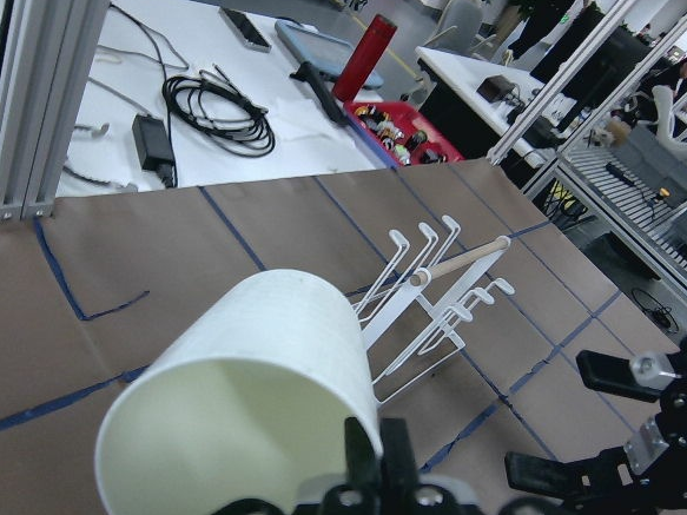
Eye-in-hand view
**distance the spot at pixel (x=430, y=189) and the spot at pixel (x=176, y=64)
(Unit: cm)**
58

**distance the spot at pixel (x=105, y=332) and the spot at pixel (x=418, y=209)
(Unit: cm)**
67

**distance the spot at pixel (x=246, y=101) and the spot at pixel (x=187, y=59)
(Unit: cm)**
16

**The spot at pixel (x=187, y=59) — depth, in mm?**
1149

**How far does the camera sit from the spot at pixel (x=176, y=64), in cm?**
111

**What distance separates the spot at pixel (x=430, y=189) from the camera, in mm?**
1152

